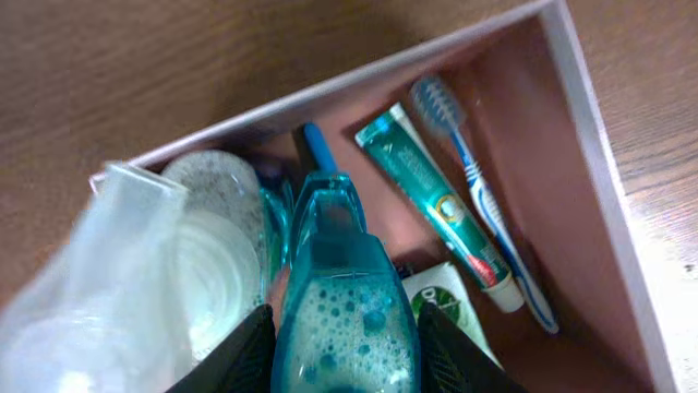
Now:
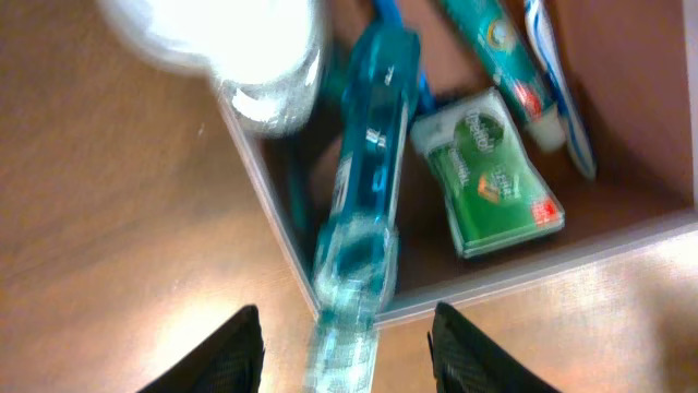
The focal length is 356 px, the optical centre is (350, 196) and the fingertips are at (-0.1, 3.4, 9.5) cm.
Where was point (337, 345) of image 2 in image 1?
out of view
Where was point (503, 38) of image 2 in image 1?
[451, 212]
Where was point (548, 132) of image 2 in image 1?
[506, 296]
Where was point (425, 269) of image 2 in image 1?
out of view
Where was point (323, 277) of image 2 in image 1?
out of view
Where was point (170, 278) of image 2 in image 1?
out of view
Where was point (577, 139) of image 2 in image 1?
[535, 299]
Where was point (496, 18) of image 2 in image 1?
[444, 193]
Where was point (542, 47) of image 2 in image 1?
[489, 216]
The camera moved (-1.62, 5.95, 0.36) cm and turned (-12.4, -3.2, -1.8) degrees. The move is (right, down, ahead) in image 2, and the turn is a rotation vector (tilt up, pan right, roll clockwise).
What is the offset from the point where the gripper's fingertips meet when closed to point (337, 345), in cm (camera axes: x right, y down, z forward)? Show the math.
In image 1: out of view, so can't triangulate
Depth ≈ 14.9 cm
Right of the camera = (x - centre x) · depth / focal length = (337 - 350) · 14.9 / 356 = -0.5 cm
Down from the camera = (y - centre y) · depth / focal length = (345 - 196) · 14.9 / 356 = 6.2 cm
From the fingertips = (right, down, depth) - fingertips = (-0.5, 6.2, 14.9) - (-0.1, 3.4, 9.5) = (-0.4, 2.8, 5.4) cm
Would closing now pinch that exact spot? no
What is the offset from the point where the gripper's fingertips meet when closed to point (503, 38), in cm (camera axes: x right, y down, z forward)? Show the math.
In image 1: (451, 212)
Lens distortion: small
Corrected for the turn = (451, 212) rotated by (12.4, 3.2, 1.8) degrees = (475, 138)
Shift in y = 138 - 38 = 100 px
Pixels from centre = 138 - 196 = -58 px
Depth = (focal length · move down - pixels from centre · move ahead) / shift = (356 · 5.95 - (-58) · 0.36) / 100 = (2118.2 - (-20.88)) / 100 = 2139.08 / 100 = 21.4 cm
Right of the camera = (x - centre x) · depth / focal length = (503 - 350) · 21.4 / 356 = 9.2 cm
Down from the camera = (y - centre y) · depth / focal length = (38 - 196) · 21.4 / 356 = -9.5 cm
From the fingertips = (right, down, depth) - fingertips = (9.2, -9.5, 21.4) - (-0.1, 3.4, 9.5) = (9.3, -12.9, 11.9) cm
Would closing now pinch that exact spot? no
